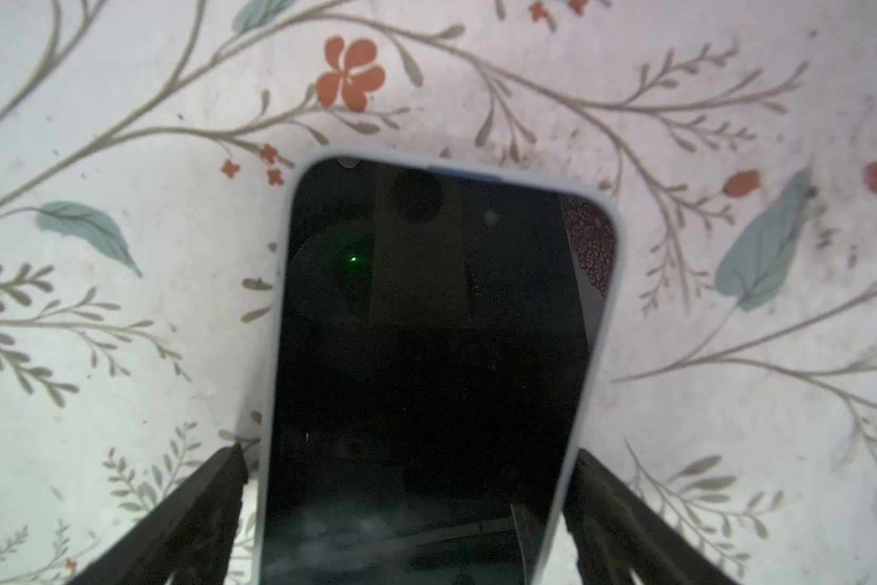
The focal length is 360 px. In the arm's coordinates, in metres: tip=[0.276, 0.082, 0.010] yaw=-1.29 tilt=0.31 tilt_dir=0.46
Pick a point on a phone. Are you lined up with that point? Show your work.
Phone: at (447, 267)
Spot straight below the gripper: (400, 469)
Offset right in the image ≈ 0.012 m
Offset up in the image ≈ 0.052 m
Image right, in the arm's axes = (cos(yaw), sin(yaw)) = (cos(-1.29), sin(-1.29)) = (0.277, -0.961)
Image up, in the arm's axes = (-sin(yaw), cos(yaw)) = (0.961, 0.277)
Move = offset right · image right + offset up · image up = 0.012 · (0.277, -0.961) + 0.052 · (0.961, 0.277) = (0.053, 0.003) m
Goal = tip + move = (0.276, 0.082) + (0.053, 0.003) = (0.329, 0.085) m
Length of the move = √(0.053² + 0.003²) = 0.053 m
Lined up (within 0.02 m)? 0.053 ≥ 0.02, so no
